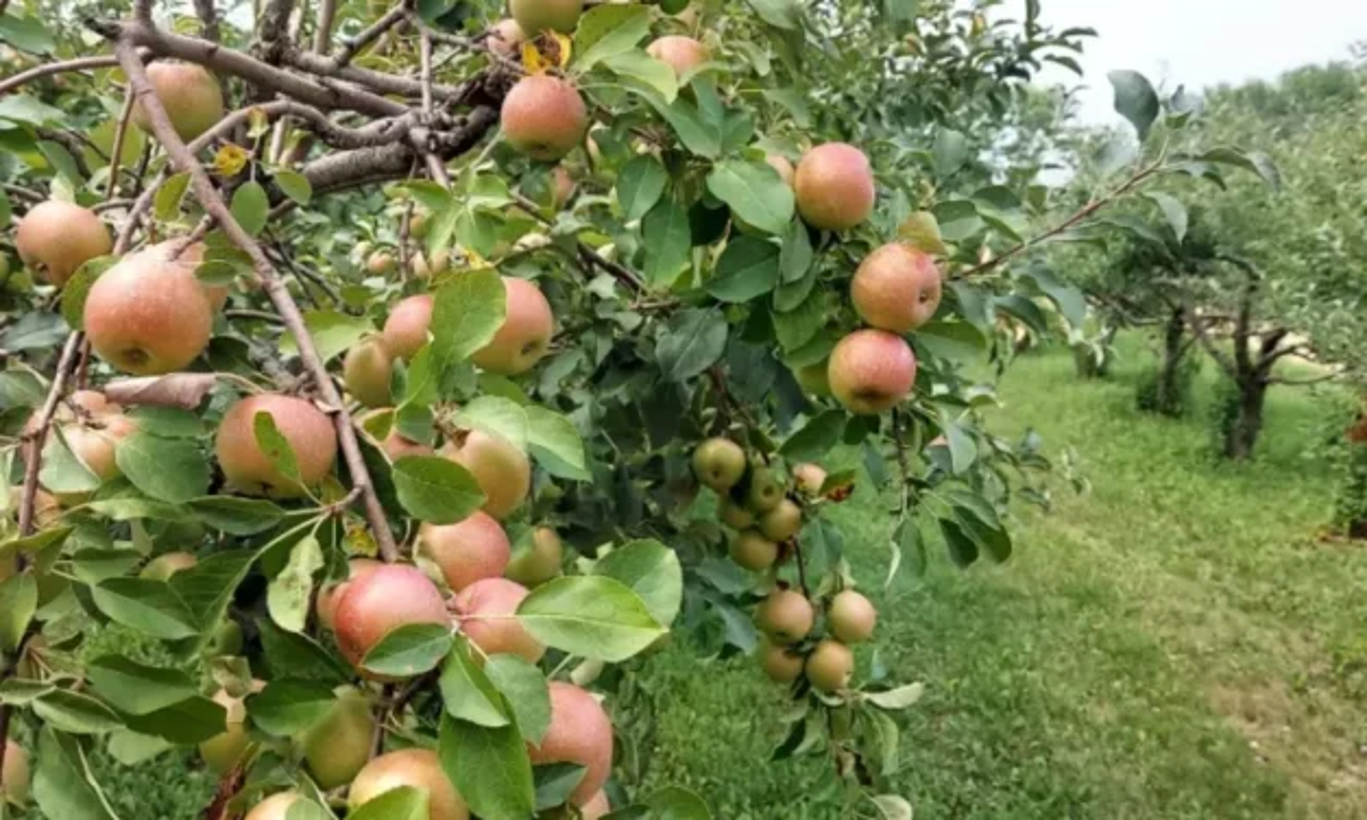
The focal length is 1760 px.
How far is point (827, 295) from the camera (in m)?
1.26
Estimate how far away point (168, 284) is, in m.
0.93
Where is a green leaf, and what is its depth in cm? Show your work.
Location: (589, 618)
Edges: (517, 607), (666, 631)
Apparent span = sqrt((666 - 517)^2 + (631 - 607)^2) = 151 px
True span ≈ 6.9 cm
Distance from the camera = focal length * true span / apparent span = 1760 * 6.9 / 151 = 80.4 cm
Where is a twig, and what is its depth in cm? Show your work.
Location: (269, 284)
Edges: (121, 40), (395, 559)
Apparent span = sqrt((395 - 121)^2 + (559 - 40)^2) = 587 px
True span ≈ 31.4 cm
Distance from the camera = focal length * true span / apparent span = 1760 * 31.4 / 587 = 94.1 cm
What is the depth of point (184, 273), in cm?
94.2
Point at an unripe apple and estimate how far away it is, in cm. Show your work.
Location: (149, 315)
Edges: (86, 306), (212, 323)
Apparent span = sqrt((212 - 86)^2 + (323 - 306)^2) = 127 px
True span ≈ 6.7 cm
Distance from the camera = focal length * true span / apparent span = 1760 * 6.7 / 127 = 92.9 cm
